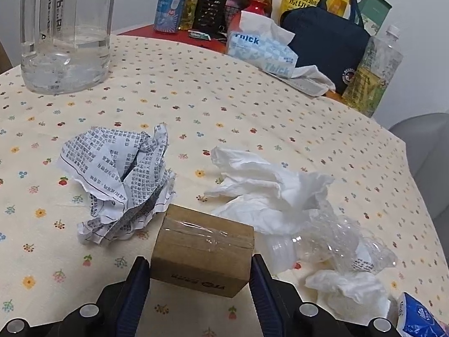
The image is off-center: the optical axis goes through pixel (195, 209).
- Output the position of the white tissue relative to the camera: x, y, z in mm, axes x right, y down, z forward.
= (47, -4, 158)
